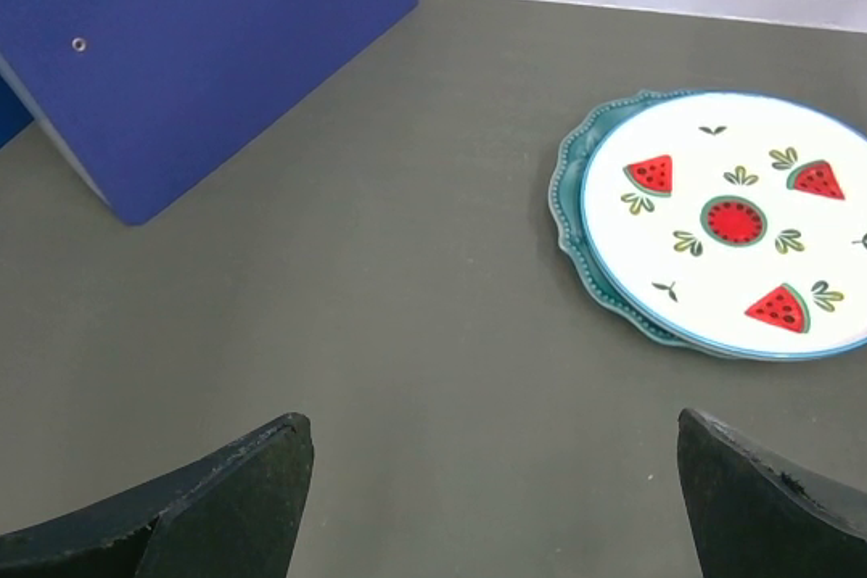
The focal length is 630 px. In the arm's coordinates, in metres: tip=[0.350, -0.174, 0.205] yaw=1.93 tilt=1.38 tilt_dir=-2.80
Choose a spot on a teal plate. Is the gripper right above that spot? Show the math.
Teal plate: at (605, 118)
Going straight down, the gripper lands at: (461, 565)
Gap right in the image ≈ 0.087 m
Gap up in the image ≈ 0.283 m
Image right, in the arm's axes = (cos(yaw), sin(yaw)) = (cos(1.93), sin(1.93)) = (-0.352, 0.936)
Image up, in the arm's axes = (-sin(yaw), cos(yaw)) = (-0.936, -0.352)
Move = gap right * image right + gap up * image up = 0.087 * (-0.352, 0.936) + 0.283 * (-0.936, -0.352) = (-0.296, -0.018) m
Target = tip + move = (0.350, -0.174) + (-0.296, -0.018) = (0.054, -0.192) m
Distance to move = sqrt((-0.296)^2 + (-0.018)^2) = 0.297 m
Lined up (within 0.02 m)? 0.297 >= 0.02, so no
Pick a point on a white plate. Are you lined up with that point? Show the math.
White plate: at (748, 222)
Going straight down, the gripper lands at: (461, 565)
Gap right in the image ≈ 0.170 m
Gap up in the image ≈ 0.199 m
Image right, in the arm's axes = (cos(yaw), sin(yaw)) = (cos(1.93), sin(1.93)) = (-0.352, 0.936)
Image up, in the arm's axes = (-sin(yaw), cos(yaw)) = (-0.936, -0.352)
Move = gap right * image right + gap up * image up = 0.170 * (-0.352, 0.936) + 0.199 * (-0.936, -0.352) = (-0.246, 0.089) m
Target = tip + move = (0.350, -0.174) + (-0.246, 0.089) = (0.104, -0.085) m
Distance to move = sqrt((-0.246)^2 + 0.089^2) = 0.262 m
Lined up (within 0.02 m)? 0.262 >= 0.02, so no
